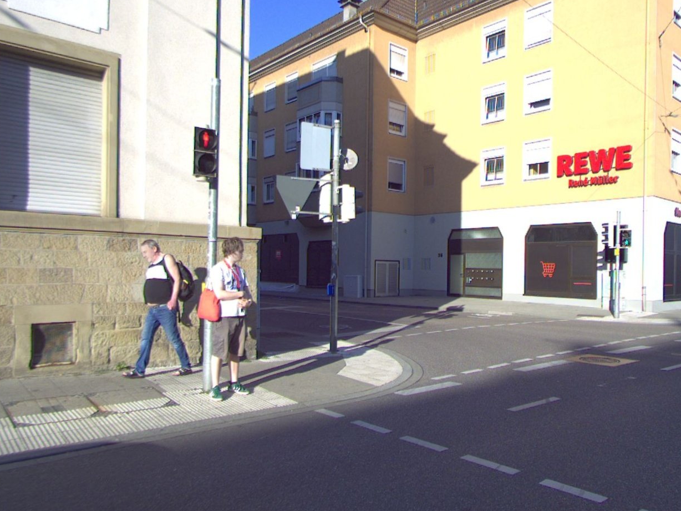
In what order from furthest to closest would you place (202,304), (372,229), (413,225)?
(413,225), (372,229), (202,304)

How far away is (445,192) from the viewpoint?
26993 mm

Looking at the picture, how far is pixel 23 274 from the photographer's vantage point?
6.80 m

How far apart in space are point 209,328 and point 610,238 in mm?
15687

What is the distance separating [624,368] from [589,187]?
1483 cm

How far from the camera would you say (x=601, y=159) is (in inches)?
818

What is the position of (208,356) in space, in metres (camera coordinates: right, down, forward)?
(-1.55, 1.16, 6.59)

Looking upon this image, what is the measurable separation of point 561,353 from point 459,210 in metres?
17.2

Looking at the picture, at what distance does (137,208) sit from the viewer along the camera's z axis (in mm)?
7771

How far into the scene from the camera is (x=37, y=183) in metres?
7.20

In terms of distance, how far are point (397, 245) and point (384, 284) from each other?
2.10 metres

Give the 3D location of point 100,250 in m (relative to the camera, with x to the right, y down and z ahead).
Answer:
(-3.12, -0.06, 7.35)

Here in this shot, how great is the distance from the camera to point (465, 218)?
85.4 ft

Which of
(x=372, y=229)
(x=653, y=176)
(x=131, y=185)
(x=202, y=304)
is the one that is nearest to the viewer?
(x=202, y=304)

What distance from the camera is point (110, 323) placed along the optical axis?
7.43m

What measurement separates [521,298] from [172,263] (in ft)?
63.2

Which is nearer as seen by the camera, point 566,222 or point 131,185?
point 131,185

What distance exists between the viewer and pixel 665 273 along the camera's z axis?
19865 mm

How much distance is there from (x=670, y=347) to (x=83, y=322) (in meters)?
10.1

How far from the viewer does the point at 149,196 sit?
25.6 feet

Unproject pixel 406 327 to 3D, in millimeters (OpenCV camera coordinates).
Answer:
(1714, 1778, 14121)

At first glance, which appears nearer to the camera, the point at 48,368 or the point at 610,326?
the point at 48,368

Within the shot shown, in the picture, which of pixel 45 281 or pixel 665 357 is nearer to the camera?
pixel 45 281
